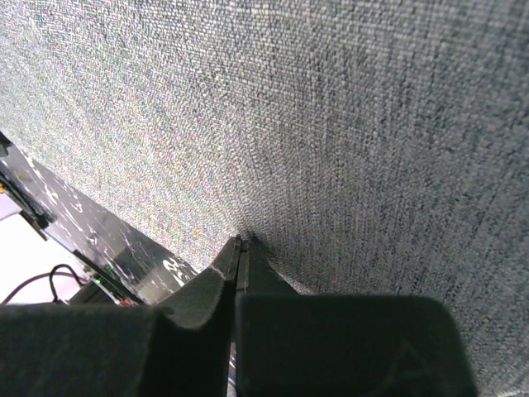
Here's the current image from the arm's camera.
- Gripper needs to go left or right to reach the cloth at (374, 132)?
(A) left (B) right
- (B) right
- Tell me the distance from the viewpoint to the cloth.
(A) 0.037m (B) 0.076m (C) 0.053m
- (B) 0.076m
